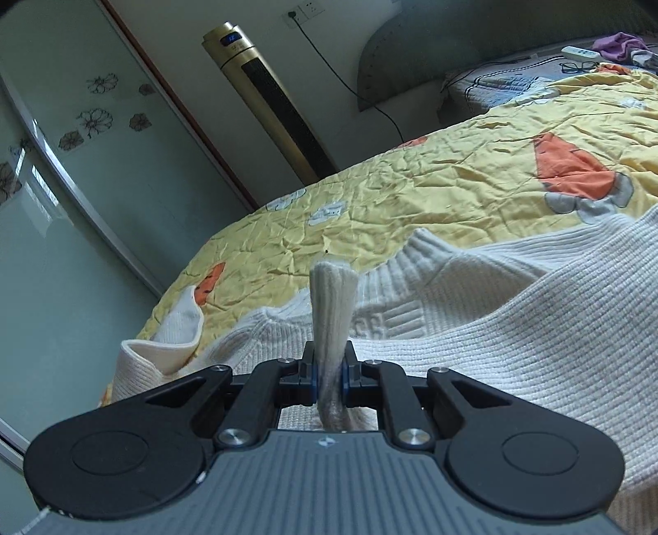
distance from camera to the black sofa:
no black sofa in view
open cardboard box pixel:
not in frame
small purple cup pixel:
not in view
